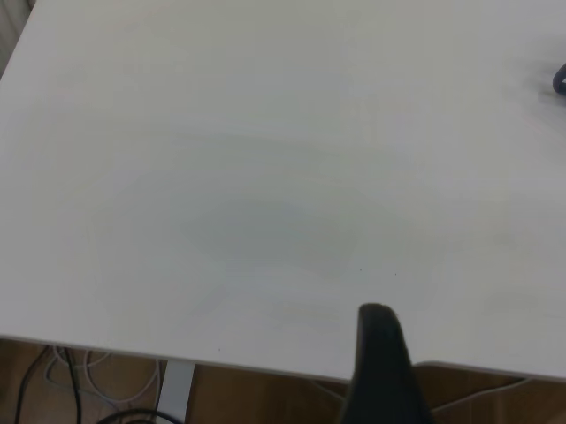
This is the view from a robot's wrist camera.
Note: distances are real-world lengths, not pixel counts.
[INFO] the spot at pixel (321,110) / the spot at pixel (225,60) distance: 11.9cm
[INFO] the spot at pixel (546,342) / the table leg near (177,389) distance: 97.4cm
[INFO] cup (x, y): cup not visible
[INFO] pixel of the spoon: spoon not visible
